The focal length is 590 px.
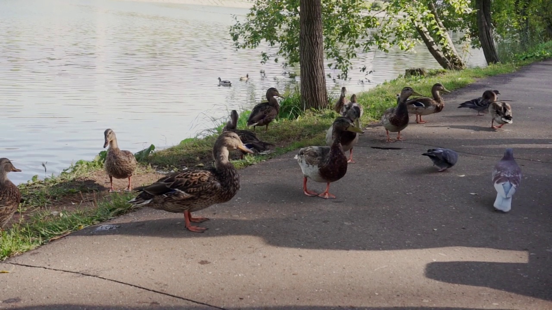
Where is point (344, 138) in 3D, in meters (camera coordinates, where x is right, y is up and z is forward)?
(0.95, 0.22, 8.11)

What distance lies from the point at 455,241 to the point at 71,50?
85.8ft

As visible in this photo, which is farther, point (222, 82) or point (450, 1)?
point (222, 82)

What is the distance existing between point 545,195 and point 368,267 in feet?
10.7

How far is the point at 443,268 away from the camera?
17.1 ft

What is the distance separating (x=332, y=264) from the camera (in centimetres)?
526

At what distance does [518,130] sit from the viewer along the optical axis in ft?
36.9

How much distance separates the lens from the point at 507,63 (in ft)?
81.3

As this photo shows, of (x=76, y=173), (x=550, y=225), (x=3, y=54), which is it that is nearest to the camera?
(x=550, y=225)

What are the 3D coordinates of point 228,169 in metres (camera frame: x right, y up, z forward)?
(-0.49, -0.15, 6.02)

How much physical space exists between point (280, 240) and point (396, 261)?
114cm

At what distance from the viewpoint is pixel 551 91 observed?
1694 centimetres

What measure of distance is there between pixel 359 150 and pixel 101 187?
4043 mm

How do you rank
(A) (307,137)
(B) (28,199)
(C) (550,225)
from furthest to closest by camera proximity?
1. (A) (307,137)
2. (B) (28,199)
3. (C) (550,225)

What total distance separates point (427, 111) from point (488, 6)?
16458 millimetres

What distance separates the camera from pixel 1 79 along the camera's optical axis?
1978cm

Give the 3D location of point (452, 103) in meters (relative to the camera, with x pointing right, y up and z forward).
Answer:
(4.27, 1.26, 14.30)

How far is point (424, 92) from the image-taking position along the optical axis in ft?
50.2

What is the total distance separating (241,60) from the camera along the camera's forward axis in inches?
1144

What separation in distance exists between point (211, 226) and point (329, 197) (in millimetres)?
1655

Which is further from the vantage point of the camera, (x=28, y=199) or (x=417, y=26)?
(x=417, y=26)

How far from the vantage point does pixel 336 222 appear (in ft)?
20.5

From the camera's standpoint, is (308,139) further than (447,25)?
No
